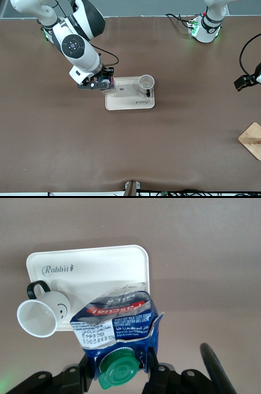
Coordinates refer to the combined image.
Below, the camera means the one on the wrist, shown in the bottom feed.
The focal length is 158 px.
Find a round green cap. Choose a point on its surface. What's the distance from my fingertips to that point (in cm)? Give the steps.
Where the fingertips would meet: pixel (121, 354), depth ≈ 16.4 cm
Round green cap: pixel (119, 371), depth ≈ 12.8 cm
Forward = object depth - fingertip depth = 12.8 - 16.4 = -3.6 cm
Right of the fingertips ≈ 0.1 cm
Down from the fingertips ≈ 0.1 cm
Distance = sqrt(forward^2 + right^2 + down^2) = sqrt((-3.6)^2 + 0.1^2 + 0.1^2) = 3.6 cm
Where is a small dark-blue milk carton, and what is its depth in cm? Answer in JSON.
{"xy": [118, 325], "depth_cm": 12.3}
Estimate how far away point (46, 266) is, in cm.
40.0
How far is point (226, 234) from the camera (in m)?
0.35
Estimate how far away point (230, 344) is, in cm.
44.4
